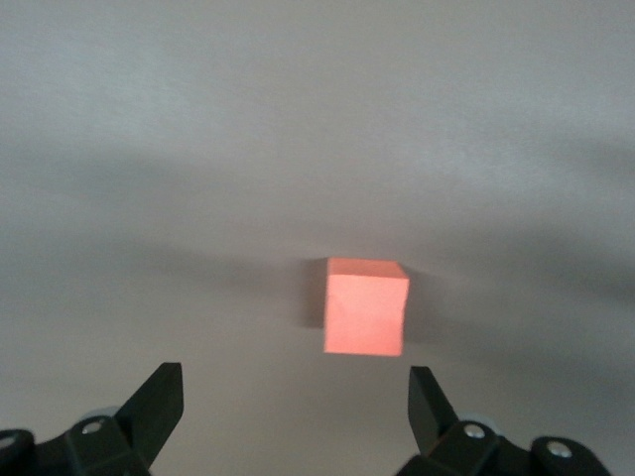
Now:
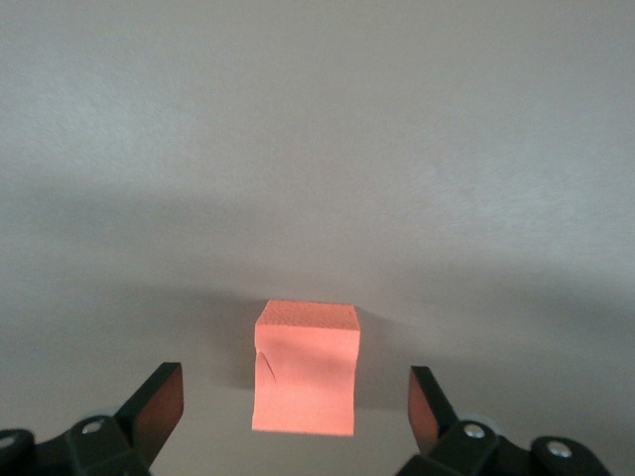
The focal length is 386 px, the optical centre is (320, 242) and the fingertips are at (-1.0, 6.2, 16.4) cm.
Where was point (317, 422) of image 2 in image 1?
[374, 347]
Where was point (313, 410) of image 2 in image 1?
[371, 338]
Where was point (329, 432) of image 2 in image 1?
[383, 354]
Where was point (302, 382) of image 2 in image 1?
[363, 318]
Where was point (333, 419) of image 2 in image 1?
[386, 345]
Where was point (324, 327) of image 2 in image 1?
[380, 277]
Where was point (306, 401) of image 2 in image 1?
[366, 332]
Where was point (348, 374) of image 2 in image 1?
[398, 311]
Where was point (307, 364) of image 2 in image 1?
[367, 305]
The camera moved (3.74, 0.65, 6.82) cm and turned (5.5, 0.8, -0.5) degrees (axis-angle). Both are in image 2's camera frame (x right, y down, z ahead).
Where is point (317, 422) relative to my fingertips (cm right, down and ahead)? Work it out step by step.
In image 1: (374, 347)
Lens distortion: small
Corrected for the turn = (374, 347) rotated by (-5.5, -0.8, 0.5) degrees = (369, 388)
Parallax in x = 369 − 317 = 52 px
Pixels from centre = 369 − 320 = 49 px
Depth = (focal length × move right − pixels from centre × move ahead) ÷ parallax = (386 × 3.74 − 49 × 6.82) ÷ 52 = (1443.64 − 334.18) ÷ 52 = 1109.46 ÷ 52 = 21.3 cm
Right of the camera ≈ -0.2 cm
Down from the camera ≈ 10.1 cm
Offset = (right, down, depth) − fingertips = (-0.2, 10.1, 21.3) − (-1.0, 6.2, 16.4) = (0.8, 3.9, 4.9) cm
Between the fingers? no
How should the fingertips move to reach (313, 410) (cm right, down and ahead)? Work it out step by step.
In image 1: (371, 338)
Lens distortion: small
Corrected for the turn = (371, 338) rotated by (-5.5, -0.8, 0.5) degrees = (366, 379)
Parallax in x = 366 − 313 = 53 px
Pixels from centre = 366 − 320 = 46 px
Depth = (focal length × move right − pixels from centre × move ahead) ÷ parallax = (386 × 3.74 − 46 × 6.82) ÷ 53 = (1443.64 − 313.72) ÷ 53 = 1129.92 ÷ 53 = 21.3 cm
Right of the camera = (x − centre x) × depth ÷ focal length = (313 − 320) × 21.3 ÷ 386 = -0.4 cm
Down from the camera = (y − centre y) × depth ÷ focal length = (410 − 242) × 21.3 ÷ 386 = 9.3 cm
Offset = (right, down, depth) − fingertips = (-0.4, 9.3, 21.3) − (-1.0, 6.2, 16.4) = (0.6, 3.1, 4.9) cm
Between the fingers? no
